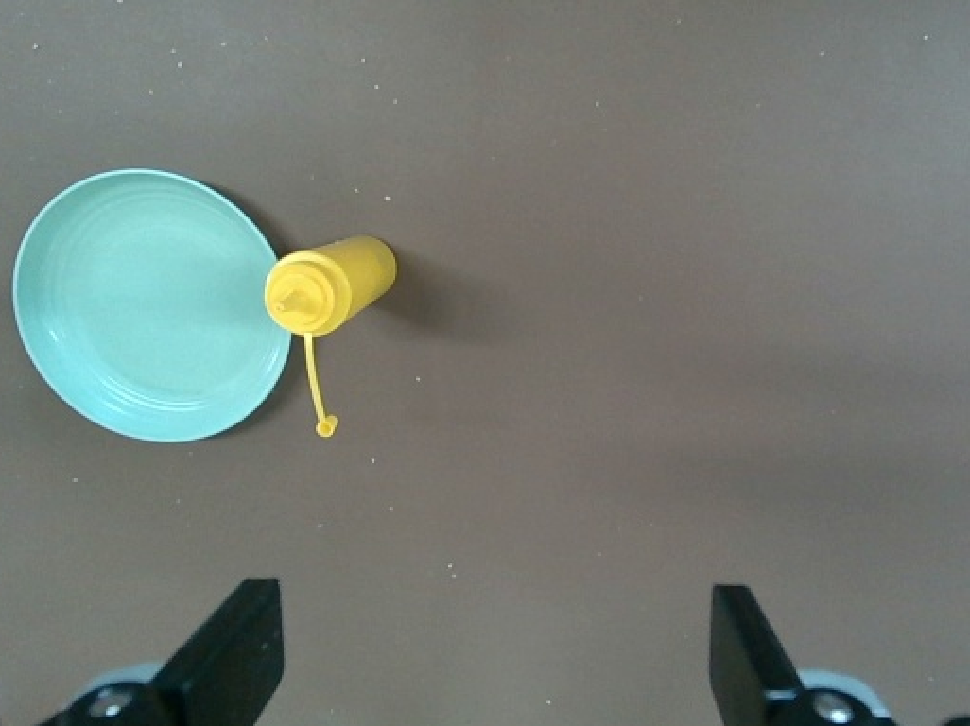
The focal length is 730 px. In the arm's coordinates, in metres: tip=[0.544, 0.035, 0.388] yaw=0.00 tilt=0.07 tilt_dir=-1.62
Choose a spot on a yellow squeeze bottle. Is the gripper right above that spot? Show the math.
Yellow squeeze bottle: at (316, 288)
Going straight down, the gripper lands at: (533, 316)
Error right in the image ~ -0.114 m
Error up in the image ~ 0.041 m
Image right, in the arm's axes = (cos(yaw), sin(yaw)) = (cos(0.00), sin(0.00)) = (1.000, 0.000)
Image up, in the arm's axes = (-sin(yaw), cos(yaw)) = (0.000, 1.000)
Move = error right * image right + error up * image up = -0.114 * (1.000, 0.000) + 0.041 * (0.000, 1.000) = (-0.114, 0.041) m
Goal = tip + move = (0.544, 0.035) + (-0.114, 0.041) = (0.430, 0.076) m
Distance to move = sqrt((-0.114)**2 + 0.041**2) = 0.121 m
Lined up (within 0.02 m)? 0.121 >= 0.02, so no
